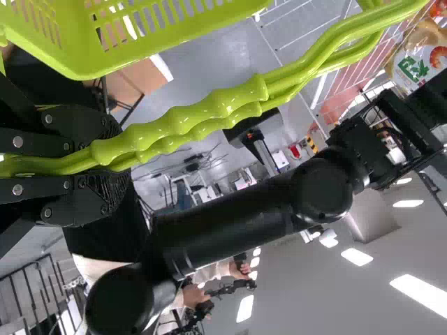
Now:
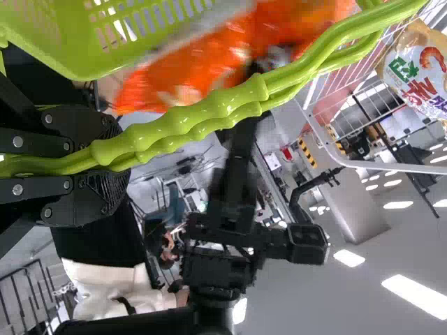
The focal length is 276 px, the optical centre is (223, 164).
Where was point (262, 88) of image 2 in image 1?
moved
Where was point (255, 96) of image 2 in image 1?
moved
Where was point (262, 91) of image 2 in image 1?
moved
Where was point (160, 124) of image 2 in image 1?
moved
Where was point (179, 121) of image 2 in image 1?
moved
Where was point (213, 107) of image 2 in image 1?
moved
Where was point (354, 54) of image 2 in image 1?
moved
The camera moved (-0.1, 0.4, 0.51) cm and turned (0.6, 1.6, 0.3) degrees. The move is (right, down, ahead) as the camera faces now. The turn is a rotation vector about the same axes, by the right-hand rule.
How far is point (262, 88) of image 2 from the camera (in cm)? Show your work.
Match in image 1: it moved, so can't triangulate
Depth by eye ~ 13.5 cm
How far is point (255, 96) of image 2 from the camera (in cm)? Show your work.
Match in image 1: it moved, so can't triangulate
Depth by eye ~ 13.7 cm
